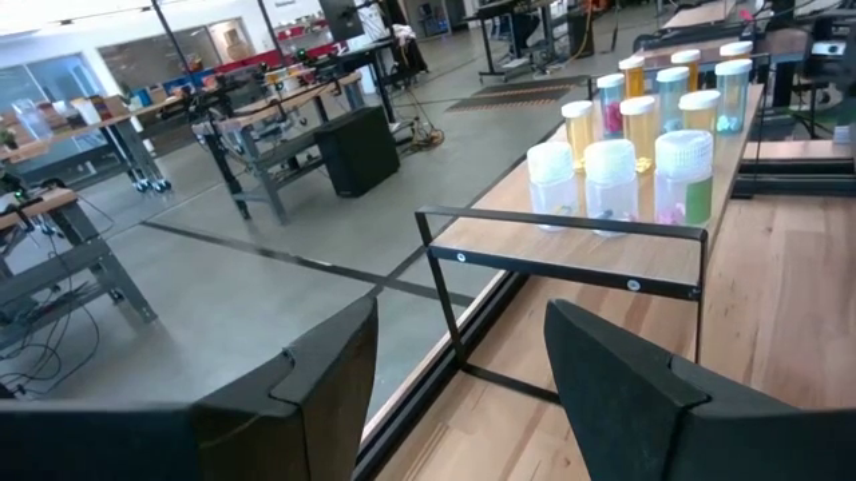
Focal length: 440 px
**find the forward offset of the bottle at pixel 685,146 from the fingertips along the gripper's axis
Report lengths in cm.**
About 16.4 centimeters, forward only.

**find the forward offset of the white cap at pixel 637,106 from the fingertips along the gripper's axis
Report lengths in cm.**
About 26.9 centimeters, forward only.

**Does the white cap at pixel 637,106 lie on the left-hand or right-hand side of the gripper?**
Right!

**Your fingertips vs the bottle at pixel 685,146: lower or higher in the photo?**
In the photo, the fingertips appear lower than the bottle at pixel 685,146.

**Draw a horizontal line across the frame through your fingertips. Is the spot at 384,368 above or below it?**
The spot at 384,368 appears below the fingertips in the frame.

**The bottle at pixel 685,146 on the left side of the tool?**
no

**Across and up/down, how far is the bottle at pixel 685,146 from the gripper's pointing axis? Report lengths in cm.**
The in-plane displacement from the gripper axis to the bottle at pixel 685,146 amounts to 14.1 centimeters right and 2.3 centimeters up.

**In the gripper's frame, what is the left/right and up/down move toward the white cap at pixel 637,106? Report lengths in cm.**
Move the gripper 15.6 centimeters right and 4.1 centimeters up.

